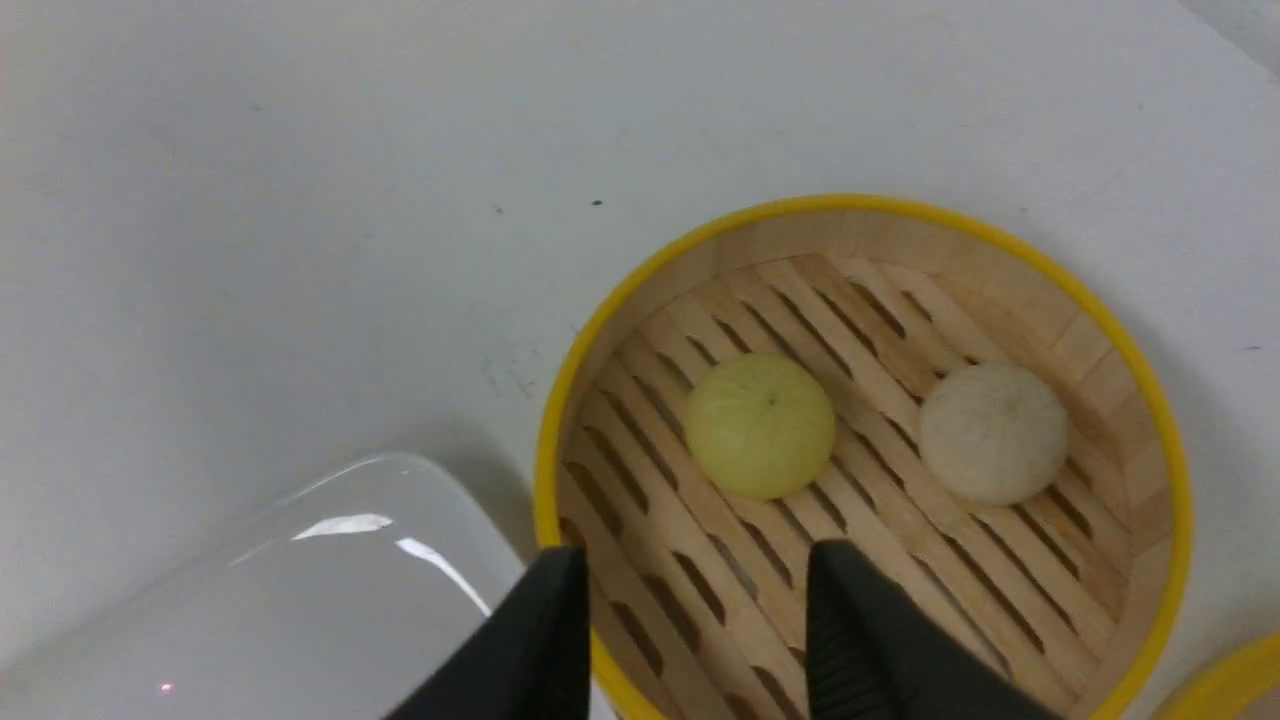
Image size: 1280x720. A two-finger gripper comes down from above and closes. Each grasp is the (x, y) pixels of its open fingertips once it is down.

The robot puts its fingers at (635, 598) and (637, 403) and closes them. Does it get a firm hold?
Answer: No

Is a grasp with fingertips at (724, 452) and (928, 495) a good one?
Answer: No

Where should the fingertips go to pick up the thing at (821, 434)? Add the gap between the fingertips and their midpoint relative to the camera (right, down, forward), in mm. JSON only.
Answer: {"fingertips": [[659, 420], [857, 455]], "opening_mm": 76, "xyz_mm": [37, 23, 345]}

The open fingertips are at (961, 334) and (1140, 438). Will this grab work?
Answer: No

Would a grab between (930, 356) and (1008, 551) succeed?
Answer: Yes

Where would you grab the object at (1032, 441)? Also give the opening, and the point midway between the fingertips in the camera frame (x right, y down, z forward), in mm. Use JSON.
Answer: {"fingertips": [[900, 387], [1072, 503]], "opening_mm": 73, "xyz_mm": [122, 25, 341]}

